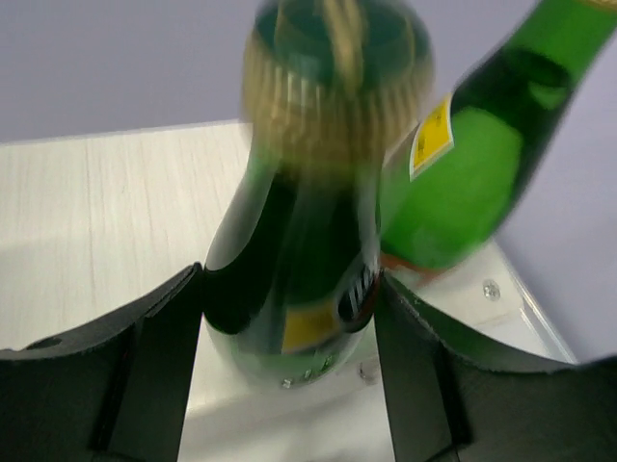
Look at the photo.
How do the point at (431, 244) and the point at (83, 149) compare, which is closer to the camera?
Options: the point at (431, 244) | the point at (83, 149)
the point at (431, 244)
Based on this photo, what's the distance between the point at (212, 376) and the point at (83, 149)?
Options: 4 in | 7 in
7 in
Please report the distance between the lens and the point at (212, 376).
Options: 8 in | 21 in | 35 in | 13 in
8 in
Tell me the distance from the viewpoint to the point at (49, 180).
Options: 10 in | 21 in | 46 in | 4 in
10 in
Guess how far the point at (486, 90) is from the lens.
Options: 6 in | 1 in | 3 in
6 in
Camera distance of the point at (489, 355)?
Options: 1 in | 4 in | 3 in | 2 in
3 in
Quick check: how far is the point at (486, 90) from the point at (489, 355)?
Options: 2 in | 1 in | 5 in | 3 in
5 in
